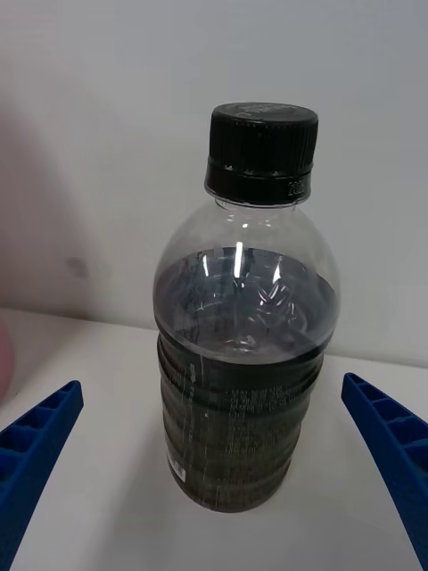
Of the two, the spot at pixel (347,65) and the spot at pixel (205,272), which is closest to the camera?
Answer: the spot at pixel (205,272)
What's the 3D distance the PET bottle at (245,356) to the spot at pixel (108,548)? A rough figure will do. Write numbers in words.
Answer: thirteen centimetres
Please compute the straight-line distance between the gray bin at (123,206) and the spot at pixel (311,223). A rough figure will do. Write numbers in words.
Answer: not in this picture
